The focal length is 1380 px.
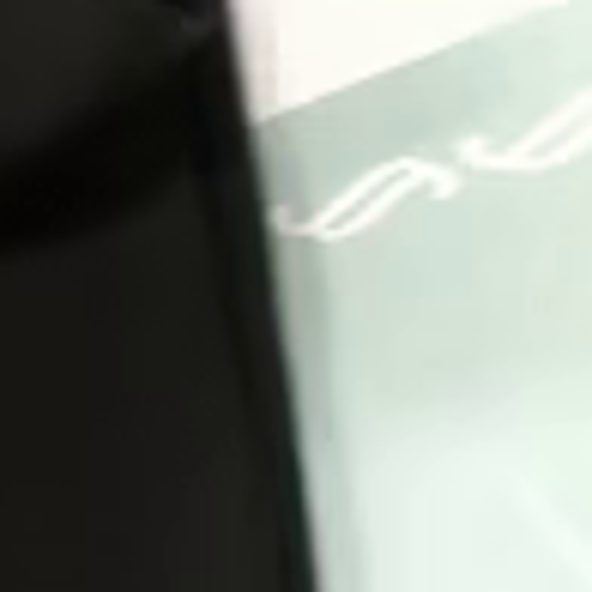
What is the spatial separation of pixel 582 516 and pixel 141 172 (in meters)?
0.101

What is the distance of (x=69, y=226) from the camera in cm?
27.1

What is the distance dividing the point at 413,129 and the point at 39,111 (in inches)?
2.95

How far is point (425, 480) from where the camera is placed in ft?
0.823

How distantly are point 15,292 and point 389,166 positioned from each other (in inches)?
3.20

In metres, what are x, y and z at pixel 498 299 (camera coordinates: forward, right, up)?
(0.241, 0.033, -0.001)

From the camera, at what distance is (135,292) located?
0.267 m

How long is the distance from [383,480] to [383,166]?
0.056 meters

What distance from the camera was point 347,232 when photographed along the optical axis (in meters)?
0.251

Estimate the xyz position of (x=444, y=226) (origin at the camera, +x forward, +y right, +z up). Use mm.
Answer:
(244, 25, 11)

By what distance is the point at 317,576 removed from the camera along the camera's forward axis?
0.260m

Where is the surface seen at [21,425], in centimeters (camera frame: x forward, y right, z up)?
(28.1, -5.6, -2.6)

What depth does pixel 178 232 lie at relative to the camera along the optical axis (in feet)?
0.862

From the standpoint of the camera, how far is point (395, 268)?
248 millimetres

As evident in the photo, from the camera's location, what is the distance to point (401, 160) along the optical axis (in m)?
0.244

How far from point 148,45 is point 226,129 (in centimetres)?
2.2

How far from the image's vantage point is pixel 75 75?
267mm

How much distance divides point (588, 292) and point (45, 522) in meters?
0.118
